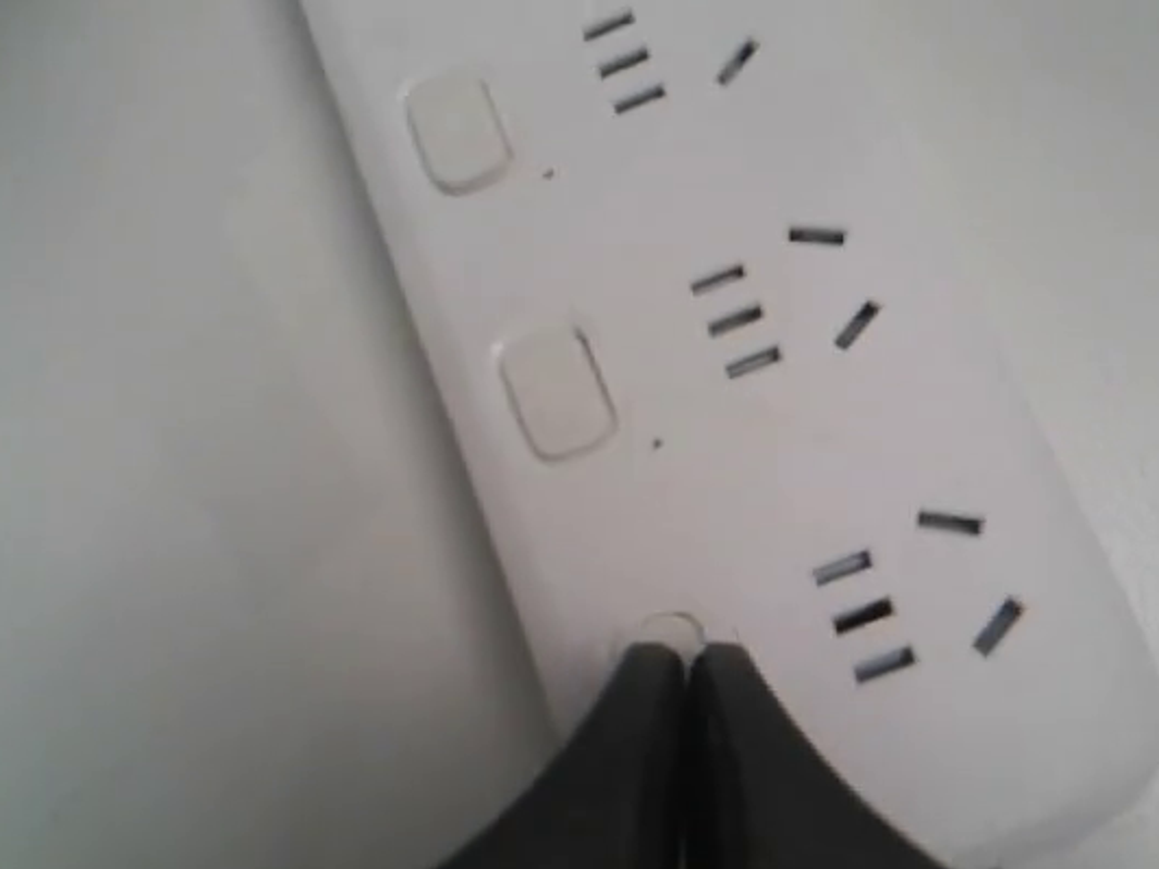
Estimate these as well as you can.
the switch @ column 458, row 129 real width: 1.2cm
